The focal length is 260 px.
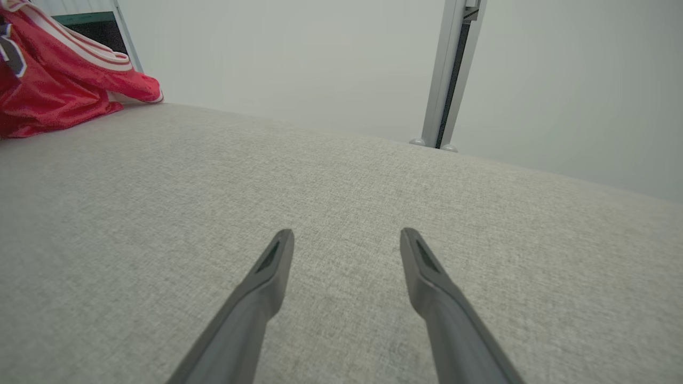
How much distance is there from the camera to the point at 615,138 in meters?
0.449

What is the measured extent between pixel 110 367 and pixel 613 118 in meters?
0.695

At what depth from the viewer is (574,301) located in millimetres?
122

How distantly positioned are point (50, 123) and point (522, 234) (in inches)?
20.15

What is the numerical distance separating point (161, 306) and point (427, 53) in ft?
1.944

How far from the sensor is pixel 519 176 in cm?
23.3

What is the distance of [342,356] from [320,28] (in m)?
0.667

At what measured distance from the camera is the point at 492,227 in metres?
0.165

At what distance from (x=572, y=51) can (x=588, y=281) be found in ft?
1.593

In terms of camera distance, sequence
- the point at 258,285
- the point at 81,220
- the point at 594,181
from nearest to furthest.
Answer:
the point at 258,285 < the point at 81,220 < the point at 594,181

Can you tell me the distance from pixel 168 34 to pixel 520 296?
106.1 centimetres

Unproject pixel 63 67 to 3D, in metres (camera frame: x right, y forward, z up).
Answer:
(-0.339, 0.301, 0.180)

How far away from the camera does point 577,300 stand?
4.82 inches

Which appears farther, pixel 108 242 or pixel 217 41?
pixel 217 41

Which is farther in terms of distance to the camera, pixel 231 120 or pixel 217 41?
pixel 217 41

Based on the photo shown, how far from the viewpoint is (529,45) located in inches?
17.15

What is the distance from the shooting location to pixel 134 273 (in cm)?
13.1

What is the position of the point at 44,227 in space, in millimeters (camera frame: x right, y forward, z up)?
(-190, 160, -8)

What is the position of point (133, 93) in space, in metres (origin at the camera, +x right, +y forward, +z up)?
(-0.321, 0.396, 0.187)

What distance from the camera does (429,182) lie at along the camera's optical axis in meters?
0.210

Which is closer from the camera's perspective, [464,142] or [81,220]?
[81,220]

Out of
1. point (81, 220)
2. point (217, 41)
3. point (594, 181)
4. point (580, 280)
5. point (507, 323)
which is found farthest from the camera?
point (217, 41)

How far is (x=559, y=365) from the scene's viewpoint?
0.099 m
